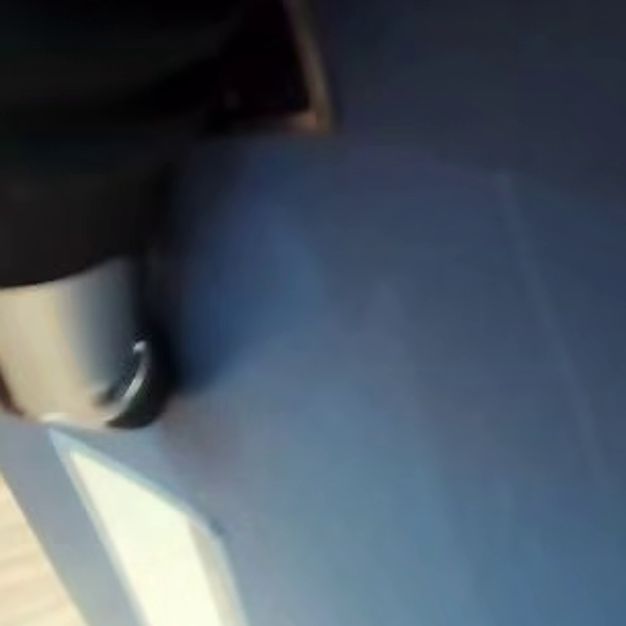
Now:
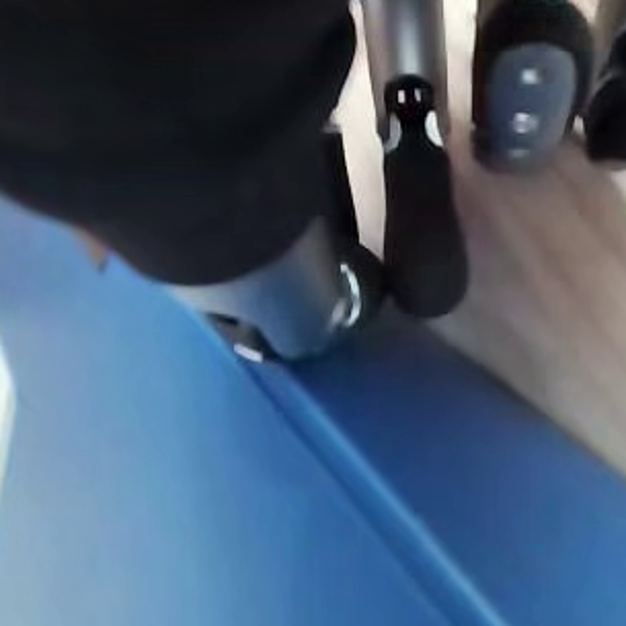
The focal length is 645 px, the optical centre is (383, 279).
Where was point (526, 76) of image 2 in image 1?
moved
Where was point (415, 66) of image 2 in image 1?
moved
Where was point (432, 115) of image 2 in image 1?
moved
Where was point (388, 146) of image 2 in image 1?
moved
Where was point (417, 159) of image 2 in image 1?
moved
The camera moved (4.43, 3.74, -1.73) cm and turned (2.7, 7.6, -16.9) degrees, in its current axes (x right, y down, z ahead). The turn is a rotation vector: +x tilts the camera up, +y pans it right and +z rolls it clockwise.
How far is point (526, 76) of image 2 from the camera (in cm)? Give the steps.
Same point in image 1: it moved, so can't triangulate
Depth ≈ 13.2 cm
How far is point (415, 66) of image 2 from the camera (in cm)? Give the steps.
Same point in image 1: it moved, so can't triangulate
Depth ≈ 13.8 cm
